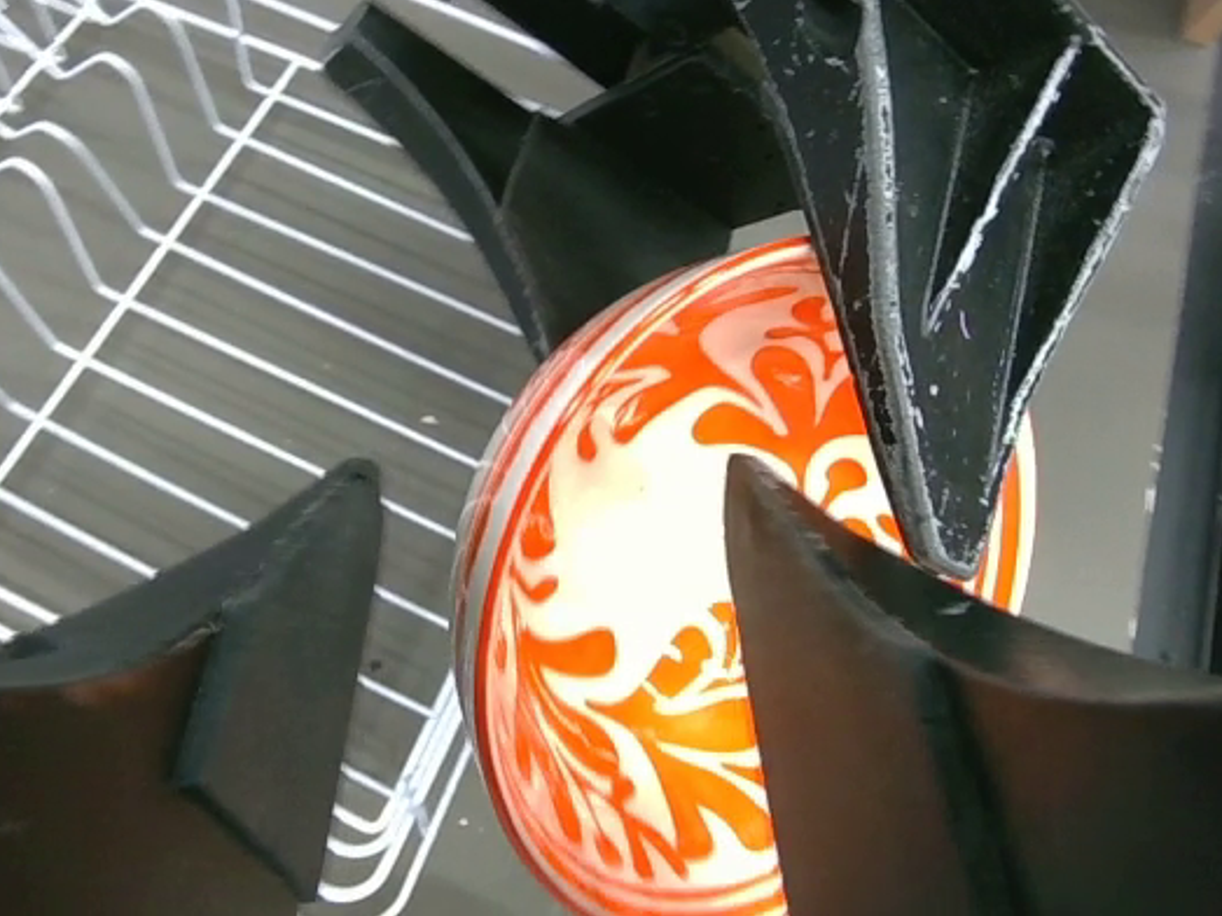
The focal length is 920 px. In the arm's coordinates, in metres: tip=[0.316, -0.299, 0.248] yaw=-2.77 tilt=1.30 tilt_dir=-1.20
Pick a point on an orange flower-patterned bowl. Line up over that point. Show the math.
Orange flower-patterned bowl: pixel (594, 634)
Going straight down, the gripper lands at: (548, 478)
Gap right in the picture ≈ 0.009 m
Gap up in the picture ≈ -0.019 m
Picture right, in the arm's axes = (cos(yaw), sin(yaw)) = (cos(-2.77), sin(-2.77)) = (-0.932, -0.363)
Picture up, in the arm's axes = (-sin(yaw), cos(yaw)) = (0.363, -0.932)
Move = gap right * picture right + gap up * picture up = 0.009 * (-0.932, -0.363) + (-0.019) * (0.363, -0.932) = (-0.015, 0.014) m
Goal = tip + move = (0.316, -0.299) + (-0.015, 0.014) = (0.301, -0.285) m
Distance to move = sqrt((-0.015)^2 + 0.014^2) = 0.021 m
Lined up before the move (within 0.02 m)? 0.021 >= 0.02, so no
